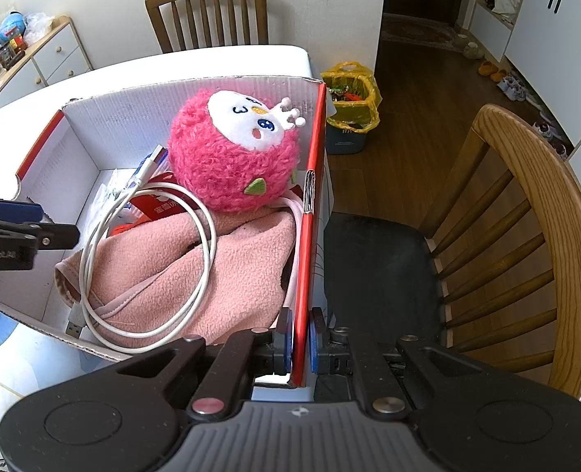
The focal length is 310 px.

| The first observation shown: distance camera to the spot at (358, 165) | 1.227 m |
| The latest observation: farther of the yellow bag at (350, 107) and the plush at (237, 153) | The yellow bag |
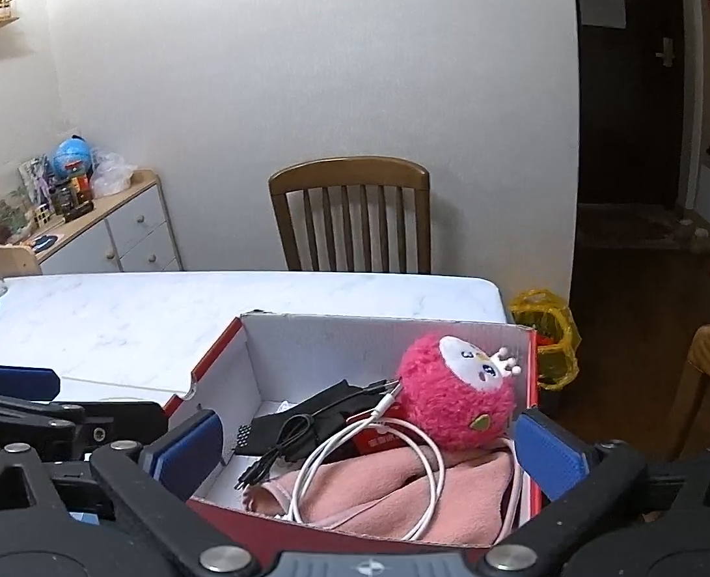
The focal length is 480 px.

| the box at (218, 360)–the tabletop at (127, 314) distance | 0.385 m |
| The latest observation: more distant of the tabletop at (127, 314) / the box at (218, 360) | The tabletop |
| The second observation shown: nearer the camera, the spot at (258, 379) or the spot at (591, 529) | The spot at (591, 529) |
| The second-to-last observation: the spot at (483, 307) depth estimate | 0.441 m |
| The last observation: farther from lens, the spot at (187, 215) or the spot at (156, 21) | The spot at (187, 215) |
